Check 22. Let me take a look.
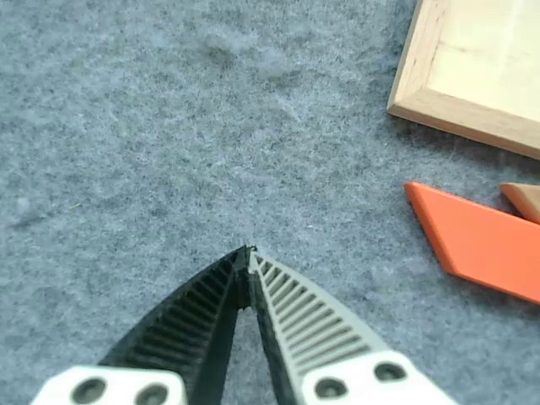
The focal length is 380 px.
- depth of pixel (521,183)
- about 13.7 cm
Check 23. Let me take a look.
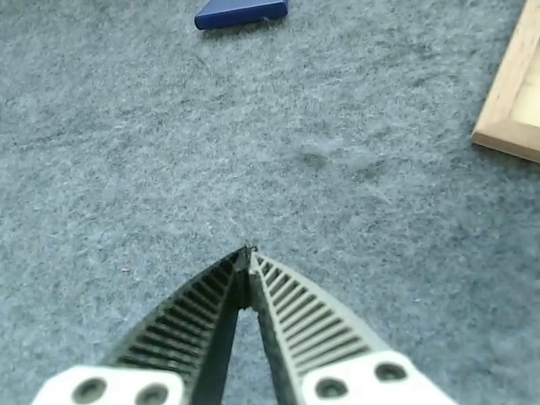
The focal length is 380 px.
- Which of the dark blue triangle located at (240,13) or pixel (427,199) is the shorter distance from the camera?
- pixel (427,199)
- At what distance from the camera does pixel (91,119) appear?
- about 20.4 cm
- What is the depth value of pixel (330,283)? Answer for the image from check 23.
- about 15.0 cm
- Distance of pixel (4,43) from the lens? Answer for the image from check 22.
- about 13.9 cm
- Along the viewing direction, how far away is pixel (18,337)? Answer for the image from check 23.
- about 17.6 cm
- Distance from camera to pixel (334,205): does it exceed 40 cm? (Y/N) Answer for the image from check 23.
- N
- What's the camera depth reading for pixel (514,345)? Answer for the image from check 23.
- about 13.0 cm
